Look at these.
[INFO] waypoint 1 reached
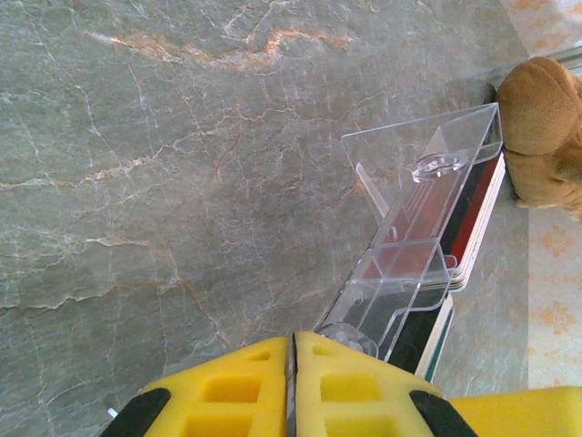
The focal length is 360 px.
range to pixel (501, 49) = 54.2 centimetres.
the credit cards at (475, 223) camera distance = 15.5 centimetres.
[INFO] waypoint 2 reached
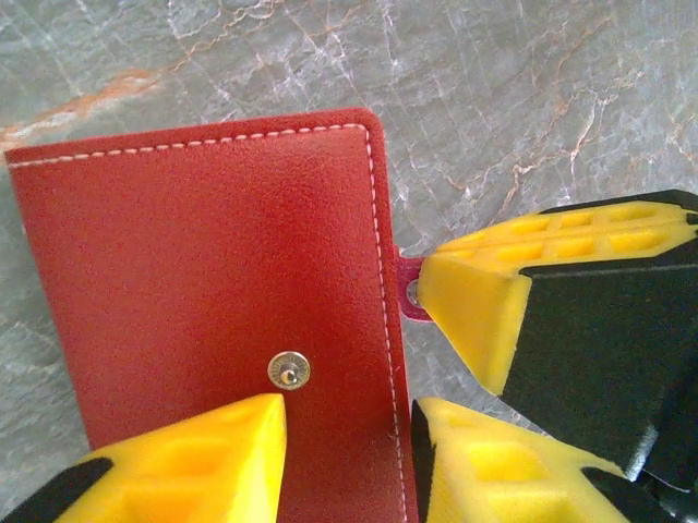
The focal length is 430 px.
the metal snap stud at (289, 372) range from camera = 9.5 centimetres.
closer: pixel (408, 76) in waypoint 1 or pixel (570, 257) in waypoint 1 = Pixel (408, 76) in waypoint 1.
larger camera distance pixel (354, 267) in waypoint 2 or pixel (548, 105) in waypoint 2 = Pixel (548, 105) in waypoint 2.
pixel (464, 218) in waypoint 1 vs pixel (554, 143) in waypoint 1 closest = Pixel (464, 218) in waypoint 1.
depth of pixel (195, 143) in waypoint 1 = 16.7 centimetres.
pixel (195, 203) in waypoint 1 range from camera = 16.7 centimetres.
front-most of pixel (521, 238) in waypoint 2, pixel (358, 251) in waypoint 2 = Pixel (358, 251) in waypoint 2.
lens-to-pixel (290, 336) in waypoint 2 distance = 9.4 centimetres.
